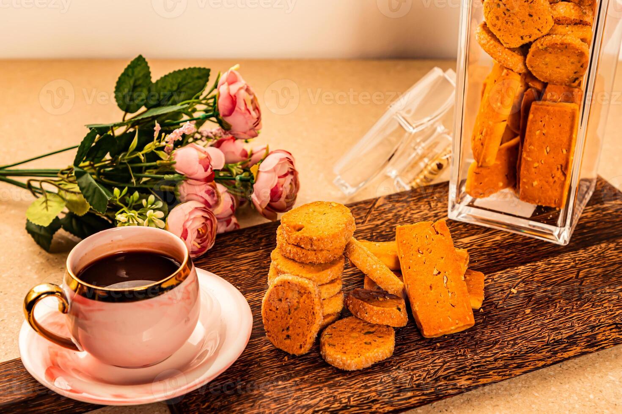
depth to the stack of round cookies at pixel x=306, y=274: 23.3 in
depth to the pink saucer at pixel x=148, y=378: 21.9 in
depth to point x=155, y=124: 28.3 in
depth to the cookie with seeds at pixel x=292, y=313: 23.2 in
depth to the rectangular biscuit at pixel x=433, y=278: 24.4 in
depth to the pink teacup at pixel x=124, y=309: 20.7 in
